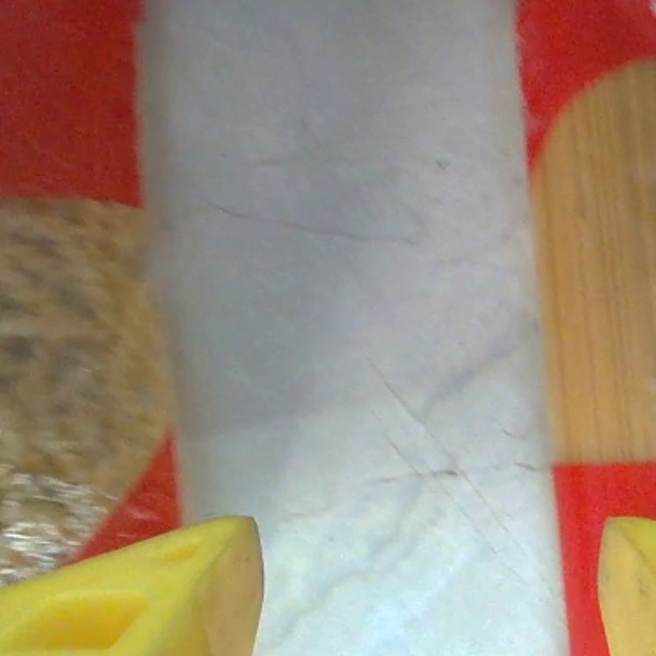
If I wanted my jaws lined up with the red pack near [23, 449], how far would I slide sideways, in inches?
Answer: 3.8 in to the left
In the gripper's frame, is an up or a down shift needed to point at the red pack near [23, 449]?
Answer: down
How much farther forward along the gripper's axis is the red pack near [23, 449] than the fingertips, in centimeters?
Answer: 6.4 cm
